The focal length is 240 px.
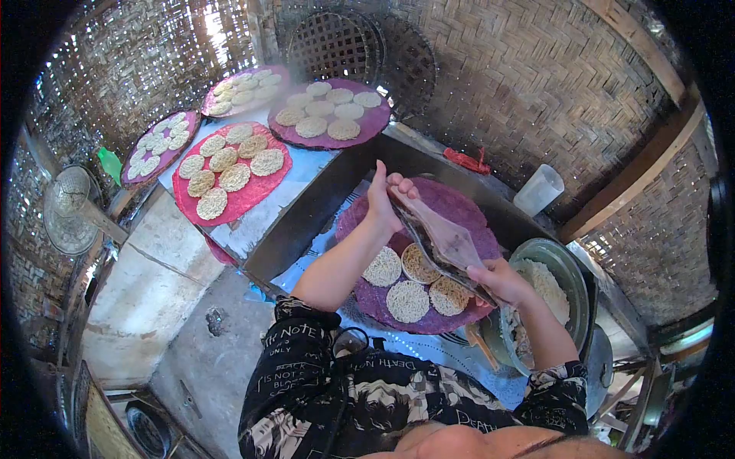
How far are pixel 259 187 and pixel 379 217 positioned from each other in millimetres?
282

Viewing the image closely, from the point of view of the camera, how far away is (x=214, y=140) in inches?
20.43

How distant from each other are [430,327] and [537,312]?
0.661 feet

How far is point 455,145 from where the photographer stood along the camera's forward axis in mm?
767

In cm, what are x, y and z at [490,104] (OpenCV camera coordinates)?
(36.9, -37.9, 56.2)

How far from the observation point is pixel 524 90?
0.45 metres

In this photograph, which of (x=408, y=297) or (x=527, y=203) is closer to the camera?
(x=408, y=297)

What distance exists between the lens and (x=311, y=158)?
517mm

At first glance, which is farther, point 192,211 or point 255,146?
point 255,146

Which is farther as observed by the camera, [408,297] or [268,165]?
[268,165]

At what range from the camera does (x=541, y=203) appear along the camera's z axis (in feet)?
1.96

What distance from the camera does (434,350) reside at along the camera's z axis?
570 millimetres

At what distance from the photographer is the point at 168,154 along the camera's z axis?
0.48 m

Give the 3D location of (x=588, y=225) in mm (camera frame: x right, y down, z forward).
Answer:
(716, -19, 505)

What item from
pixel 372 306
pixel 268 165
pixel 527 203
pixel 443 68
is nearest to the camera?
pixel 372 306

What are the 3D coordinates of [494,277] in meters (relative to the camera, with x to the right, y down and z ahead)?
(0.190, 0.070, 0.310)

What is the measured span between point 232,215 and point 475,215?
54.3 centimetres

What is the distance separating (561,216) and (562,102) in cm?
42.9

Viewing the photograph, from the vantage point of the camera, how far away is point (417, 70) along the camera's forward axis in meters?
0.60

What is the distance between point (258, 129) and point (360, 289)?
0.49 meters

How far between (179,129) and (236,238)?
0.51 m

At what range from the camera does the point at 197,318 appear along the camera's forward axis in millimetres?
1162

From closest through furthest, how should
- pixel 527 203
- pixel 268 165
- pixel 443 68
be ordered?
pixel 268 165, pixel 443 68, pixel 527 203
